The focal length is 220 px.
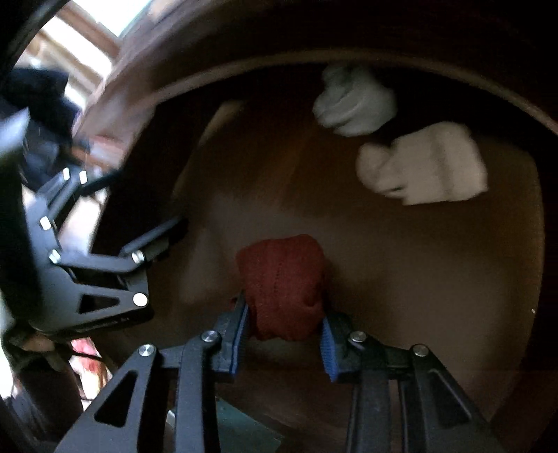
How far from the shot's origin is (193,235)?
20.9 cm

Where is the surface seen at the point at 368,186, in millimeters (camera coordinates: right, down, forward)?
(70, -42, 157)

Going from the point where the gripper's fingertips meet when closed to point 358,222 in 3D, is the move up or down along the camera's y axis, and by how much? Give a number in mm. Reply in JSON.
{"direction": "up", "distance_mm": 49}

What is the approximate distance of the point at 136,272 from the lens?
0.094 metres

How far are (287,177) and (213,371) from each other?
163 millimetres

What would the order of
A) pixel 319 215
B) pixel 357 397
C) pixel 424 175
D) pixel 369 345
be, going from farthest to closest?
pixel 319 215 > pixel 424 175 > pixel 369 345 > pixel 357 397

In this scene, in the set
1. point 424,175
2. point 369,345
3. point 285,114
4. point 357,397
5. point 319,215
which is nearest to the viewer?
point 357,397

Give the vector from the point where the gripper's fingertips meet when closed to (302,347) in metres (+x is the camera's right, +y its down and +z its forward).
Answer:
(0.014, 0.041, 0.011)

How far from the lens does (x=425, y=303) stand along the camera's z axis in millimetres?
118

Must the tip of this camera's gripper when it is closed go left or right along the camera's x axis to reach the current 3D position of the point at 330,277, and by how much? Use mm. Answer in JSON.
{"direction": "right", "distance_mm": 34}

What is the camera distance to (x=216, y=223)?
0.660 feet

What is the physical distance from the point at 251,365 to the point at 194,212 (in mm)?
161

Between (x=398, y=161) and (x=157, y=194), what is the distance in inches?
9.65

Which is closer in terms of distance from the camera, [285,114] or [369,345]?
[369,345]

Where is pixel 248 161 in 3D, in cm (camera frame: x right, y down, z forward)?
(-3.3, -8.0, 20.7)

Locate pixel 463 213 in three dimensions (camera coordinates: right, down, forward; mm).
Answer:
(139, -20, 119)

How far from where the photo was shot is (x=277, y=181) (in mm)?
189

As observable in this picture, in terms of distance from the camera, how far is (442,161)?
0.361 ft

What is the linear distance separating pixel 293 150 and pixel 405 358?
0.188 m

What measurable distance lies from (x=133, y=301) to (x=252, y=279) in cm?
6.3

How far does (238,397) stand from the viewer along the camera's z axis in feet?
0.472

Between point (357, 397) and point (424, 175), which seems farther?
point (424, 175)

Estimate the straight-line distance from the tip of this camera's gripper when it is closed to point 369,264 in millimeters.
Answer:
65

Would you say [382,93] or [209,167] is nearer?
[382,93]

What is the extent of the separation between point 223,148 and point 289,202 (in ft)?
0.374

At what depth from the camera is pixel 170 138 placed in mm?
205

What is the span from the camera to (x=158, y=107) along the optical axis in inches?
6.86
